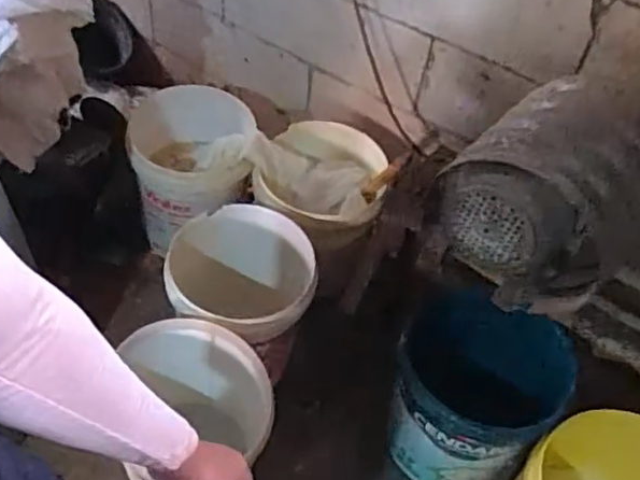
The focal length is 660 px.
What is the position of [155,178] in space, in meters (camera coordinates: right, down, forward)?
(-0.369, -0.138, 1.457)

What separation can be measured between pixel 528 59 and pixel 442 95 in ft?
0.721

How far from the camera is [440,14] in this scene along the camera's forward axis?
1432mm

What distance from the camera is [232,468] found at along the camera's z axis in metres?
0.629

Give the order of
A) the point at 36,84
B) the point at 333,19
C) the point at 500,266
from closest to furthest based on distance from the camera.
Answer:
the point at 500,266 < the point at 36,84 < the point at 333,19

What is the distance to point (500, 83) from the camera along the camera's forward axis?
1408mm

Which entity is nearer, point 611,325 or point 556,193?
point 556,193

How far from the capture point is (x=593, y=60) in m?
1.284

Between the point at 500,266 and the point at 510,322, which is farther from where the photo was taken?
the point at 510,322

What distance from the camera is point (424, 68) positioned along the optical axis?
4.929 feet

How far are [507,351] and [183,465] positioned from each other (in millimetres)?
925

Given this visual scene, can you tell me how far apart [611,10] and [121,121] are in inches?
46.38

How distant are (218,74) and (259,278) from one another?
664mm

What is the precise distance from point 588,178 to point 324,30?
2.931 feet

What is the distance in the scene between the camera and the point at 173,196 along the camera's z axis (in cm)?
150.2

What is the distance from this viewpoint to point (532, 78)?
1361 mm

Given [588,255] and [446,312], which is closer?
[588,255]

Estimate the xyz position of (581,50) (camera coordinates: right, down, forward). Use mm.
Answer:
(466, -341, 1289)

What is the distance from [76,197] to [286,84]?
2.102 feet

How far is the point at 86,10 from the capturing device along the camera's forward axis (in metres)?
1.179

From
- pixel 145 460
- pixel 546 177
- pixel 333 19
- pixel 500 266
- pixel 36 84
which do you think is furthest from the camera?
pixel 333 19

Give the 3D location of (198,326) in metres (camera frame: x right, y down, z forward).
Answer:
(-0.237, 0.168, 1.264)

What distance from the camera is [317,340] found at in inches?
59.68
